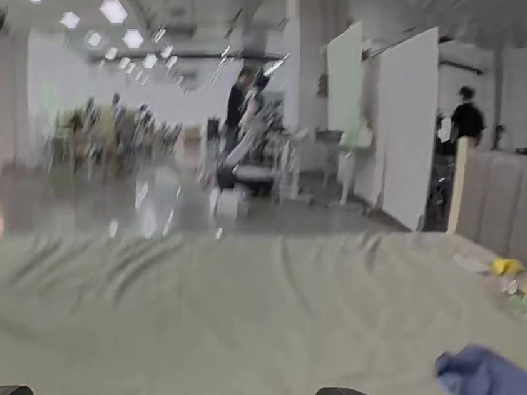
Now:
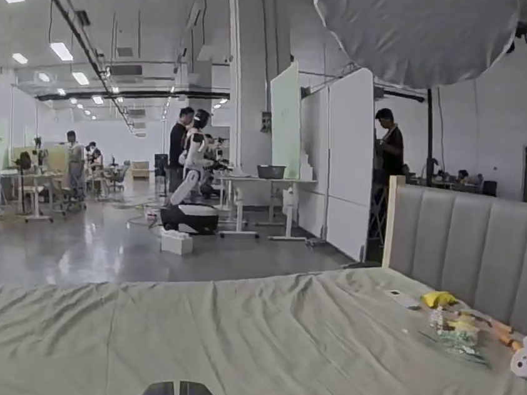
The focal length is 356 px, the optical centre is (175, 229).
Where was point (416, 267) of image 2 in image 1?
[483, 234]
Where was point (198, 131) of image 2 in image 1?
[258, 92]
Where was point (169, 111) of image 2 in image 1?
[223, 73]
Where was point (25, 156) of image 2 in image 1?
[76, 119]
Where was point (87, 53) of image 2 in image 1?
[140, 13]
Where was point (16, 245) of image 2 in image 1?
[67, 207]
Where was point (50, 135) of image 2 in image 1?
[101, 98]
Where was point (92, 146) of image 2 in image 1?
[144, 109]
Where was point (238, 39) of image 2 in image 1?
[295, 0]
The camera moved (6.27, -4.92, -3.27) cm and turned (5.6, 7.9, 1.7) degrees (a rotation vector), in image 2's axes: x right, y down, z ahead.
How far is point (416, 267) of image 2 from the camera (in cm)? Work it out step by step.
In image 1: (483, 234)
Lens distortion: too large to triangulate
Depth by eye ≈ 112.6 cm
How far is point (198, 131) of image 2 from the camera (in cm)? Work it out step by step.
In image 1: (258, 92)
Lens distortion: too large to triangulate
Depth by eye ≈ 434.2 cm
